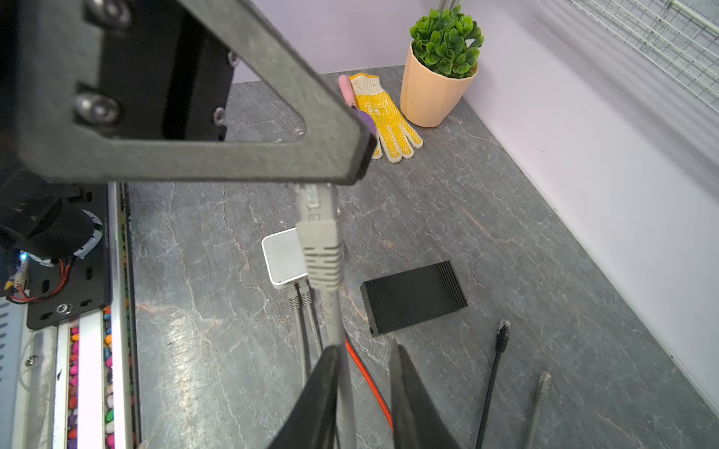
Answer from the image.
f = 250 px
If a second camera were placed far out along the first camera's view direction, facing back at it, which object would it see as more distant, the grey plug at <316, 222> or the white switch at <284, 256>?
Answer:
the grey plug
If a portrait-mode effect kept the foreground crisp and blurred the background, which of the white switch at <284, 256> or the grey plug at <316, 222> would end up blurrier?
Answer:
the white switch
